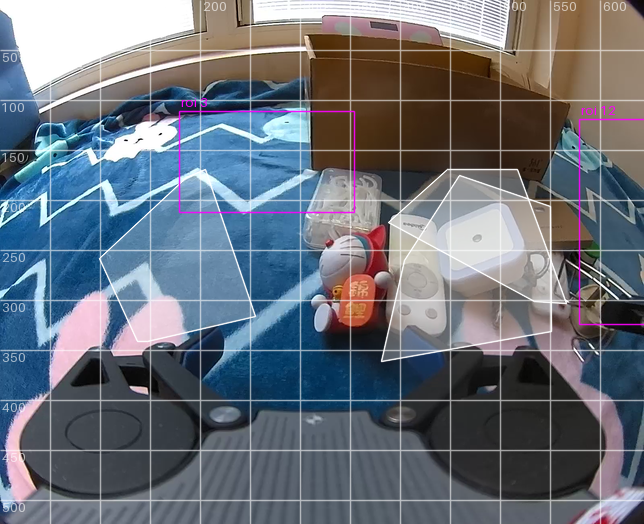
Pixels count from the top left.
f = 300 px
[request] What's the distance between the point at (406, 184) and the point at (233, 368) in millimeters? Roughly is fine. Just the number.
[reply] 252
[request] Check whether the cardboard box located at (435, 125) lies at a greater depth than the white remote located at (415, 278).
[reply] Yes.
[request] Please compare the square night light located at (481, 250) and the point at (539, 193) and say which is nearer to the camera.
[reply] square night light located at (481, 250)
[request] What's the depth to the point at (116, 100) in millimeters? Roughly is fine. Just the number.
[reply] 512
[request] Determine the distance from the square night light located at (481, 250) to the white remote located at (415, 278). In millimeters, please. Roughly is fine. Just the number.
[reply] 53
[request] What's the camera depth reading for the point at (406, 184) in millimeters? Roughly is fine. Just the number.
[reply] 309
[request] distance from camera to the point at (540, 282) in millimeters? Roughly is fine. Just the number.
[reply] 198
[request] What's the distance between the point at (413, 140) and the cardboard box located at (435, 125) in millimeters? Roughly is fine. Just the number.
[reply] 31
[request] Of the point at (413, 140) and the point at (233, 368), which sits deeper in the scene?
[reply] point at (413, 140)
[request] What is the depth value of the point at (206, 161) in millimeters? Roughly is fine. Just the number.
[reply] 354
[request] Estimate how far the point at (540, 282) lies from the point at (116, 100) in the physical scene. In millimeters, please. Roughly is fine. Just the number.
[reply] 812
